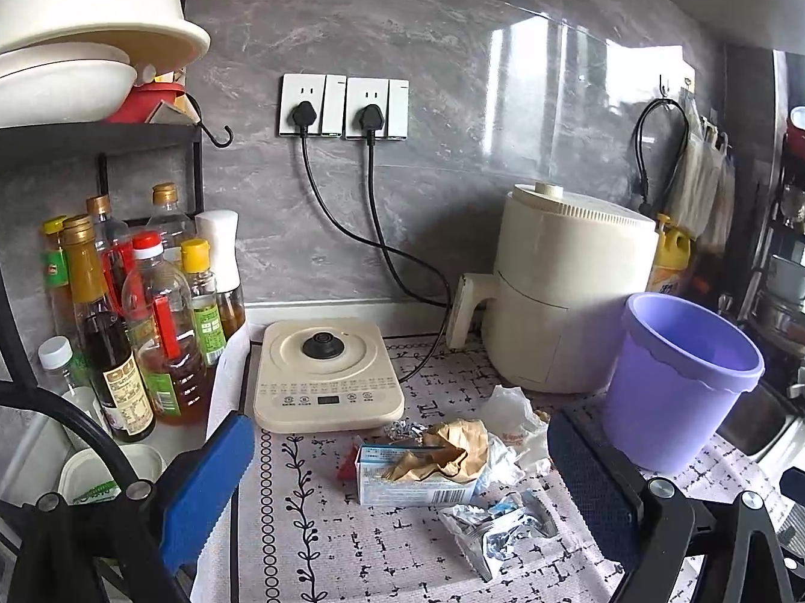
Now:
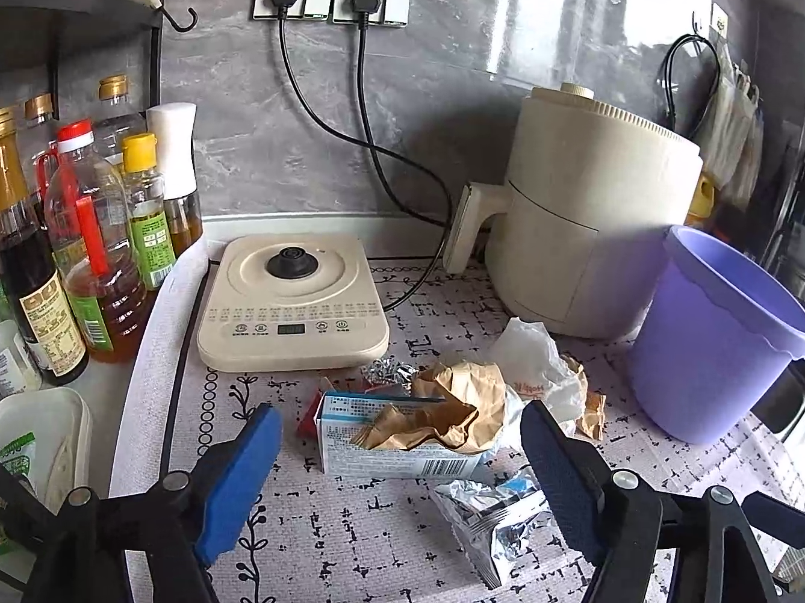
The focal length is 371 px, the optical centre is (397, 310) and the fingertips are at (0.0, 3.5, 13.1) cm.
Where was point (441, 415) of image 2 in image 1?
[442, 456]
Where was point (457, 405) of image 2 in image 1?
[453, 449]
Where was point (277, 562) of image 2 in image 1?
[328, 567]
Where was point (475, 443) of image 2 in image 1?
[466, 473]
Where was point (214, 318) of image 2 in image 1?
[265, 392]
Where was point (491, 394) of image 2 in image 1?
[477, 441]
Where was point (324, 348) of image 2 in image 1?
[354, 414]
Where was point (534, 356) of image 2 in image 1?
[514, 413]
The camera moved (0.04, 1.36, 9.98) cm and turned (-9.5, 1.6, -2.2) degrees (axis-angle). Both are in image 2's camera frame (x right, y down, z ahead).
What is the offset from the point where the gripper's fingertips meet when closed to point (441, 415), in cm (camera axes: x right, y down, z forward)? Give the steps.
In image 1: (442, 456)
Lens distortion: too large to triangulate
Depth ≈ 19.3 cm
Right of the camera = (x - centre x) × depth / focal length = (441 - 397) × 19.3 / 371 = 2.3 cm
Down from the camera = (y - centre y) × depth / focal length = (415 - 310) × 19.3 / 371 = 5.5 cm
Offset = (right, down, depth) - fingertips = (2.3, 5.5, 19.3) - (0.0, 3.5, 13.1) = (2.3, 2.0, 6.2) cm
Would closing now pinch that exact spot? no
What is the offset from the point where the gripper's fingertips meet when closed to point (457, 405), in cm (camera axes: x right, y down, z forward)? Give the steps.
In image 1: (453, 449)
Lens distortion: too large to triangulate
Depth ≈ 19.5 cm
Right of the camera ≈ 3.3 cm
Down from the camera ≈ 5.2 cm
Offset = (right, down, depth) - fingertips = (3.3, 5.2, 19.5) - (0.0, 3.5, 13.1) = (3.3, 1.7, 6.4) cm
Would closing now pinch that exact spot? no
